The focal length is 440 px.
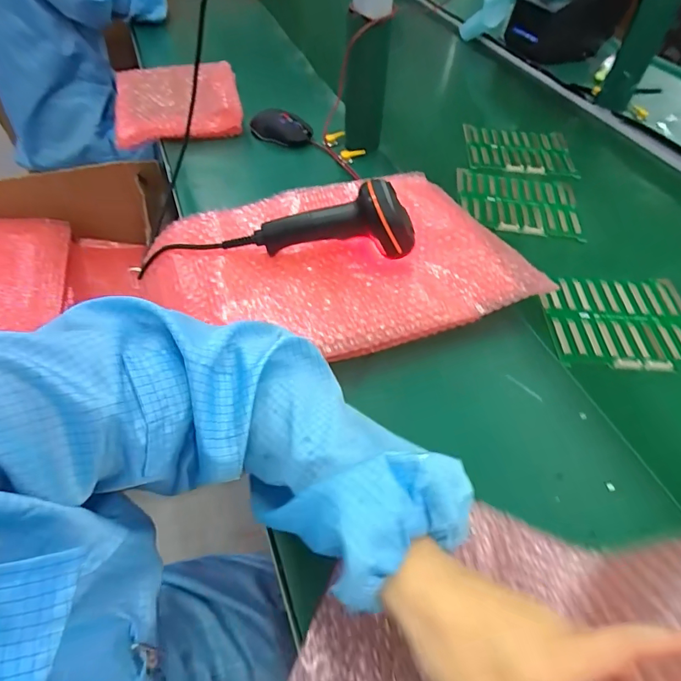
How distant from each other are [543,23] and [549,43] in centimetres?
4.8

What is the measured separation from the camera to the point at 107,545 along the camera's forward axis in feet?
0.769

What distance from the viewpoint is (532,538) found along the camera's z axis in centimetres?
36.8

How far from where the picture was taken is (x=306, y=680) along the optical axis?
301 millimetres

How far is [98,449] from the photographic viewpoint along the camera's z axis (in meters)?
0.226

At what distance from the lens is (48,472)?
0.699 feet

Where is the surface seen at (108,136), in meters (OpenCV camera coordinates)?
(-0.600, -0.527, 1.134)

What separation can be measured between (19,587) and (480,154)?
86.4 cm

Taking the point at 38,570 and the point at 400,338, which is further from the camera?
the point at 400,338

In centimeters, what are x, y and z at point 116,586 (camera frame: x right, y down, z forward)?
(-12.7, 13.9, 24.7)

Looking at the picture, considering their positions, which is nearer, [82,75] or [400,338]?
[400,338]

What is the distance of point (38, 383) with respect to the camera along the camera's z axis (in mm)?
217

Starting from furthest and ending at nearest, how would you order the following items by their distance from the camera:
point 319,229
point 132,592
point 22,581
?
point 319,229 > point 132,592 > point 22,581

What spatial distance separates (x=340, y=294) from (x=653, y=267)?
18.45 inches

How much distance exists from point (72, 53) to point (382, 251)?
3.311 feet

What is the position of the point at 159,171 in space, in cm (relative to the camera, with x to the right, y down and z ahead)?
(-41.3, -38.4, 100.1)

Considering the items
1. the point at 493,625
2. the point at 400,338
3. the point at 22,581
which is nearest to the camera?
the point at 22,581

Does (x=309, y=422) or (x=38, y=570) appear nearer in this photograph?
(x=38, y=570)

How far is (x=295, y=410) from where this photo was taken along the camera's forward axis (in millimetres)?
286

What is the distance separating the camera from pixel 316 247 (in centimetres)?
52.7

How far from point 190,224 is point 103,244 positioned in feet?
2.260

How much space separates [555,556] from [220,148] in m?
0.723

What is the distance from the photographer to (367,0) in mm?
622
